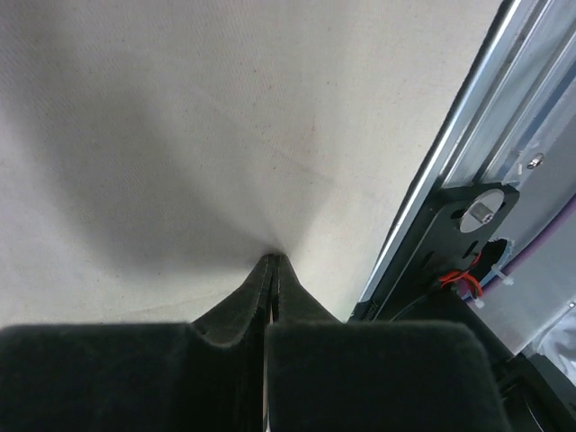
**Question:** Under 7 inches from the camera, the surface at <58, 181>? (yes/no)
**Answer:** Yes

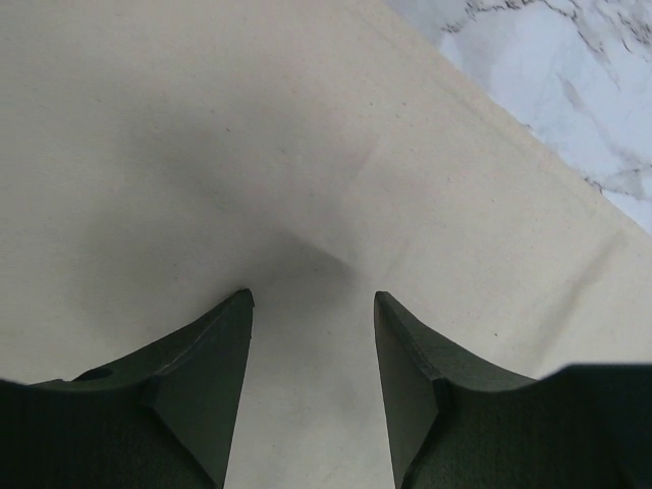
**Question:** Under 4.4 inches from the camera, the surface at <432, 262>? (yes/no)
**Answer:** No

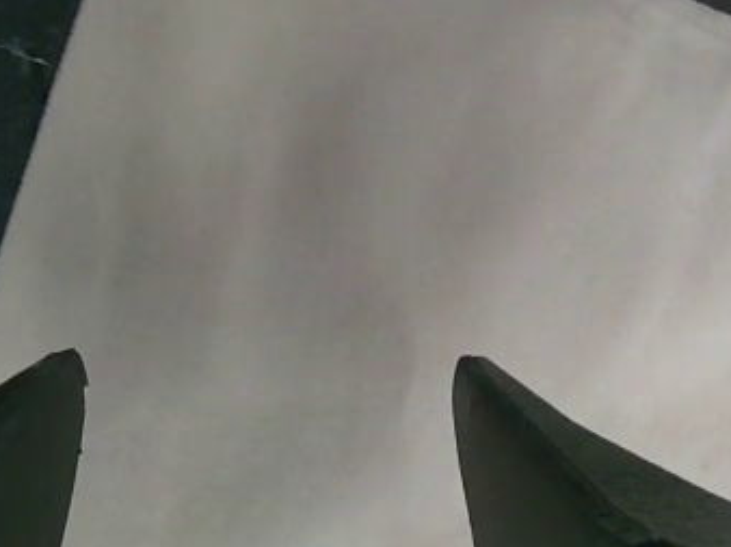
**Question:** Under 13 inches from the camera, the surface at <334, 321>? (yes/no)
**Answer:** Yes

